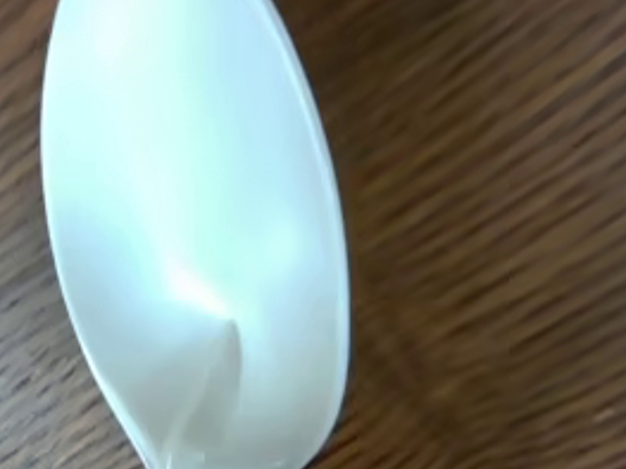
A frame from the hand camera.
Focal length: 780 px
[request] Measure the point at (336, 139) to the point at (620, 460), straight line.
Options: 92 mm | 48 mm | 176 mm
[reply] 48 mm
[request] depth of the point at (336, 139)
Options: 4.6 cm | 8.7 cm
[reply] 8.7 cm
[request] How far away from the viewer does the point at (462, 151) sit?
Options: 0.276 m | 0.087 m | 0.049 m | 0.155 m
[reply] 0.087 m
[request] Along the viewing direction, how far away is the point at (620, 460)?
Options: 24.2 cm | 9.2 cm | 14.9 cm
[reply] 9.2 cm
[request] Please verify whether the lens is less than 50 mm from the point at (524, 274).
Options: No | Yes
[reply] No
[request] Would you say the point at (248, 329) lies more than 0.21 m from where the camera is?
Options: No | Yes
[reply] No
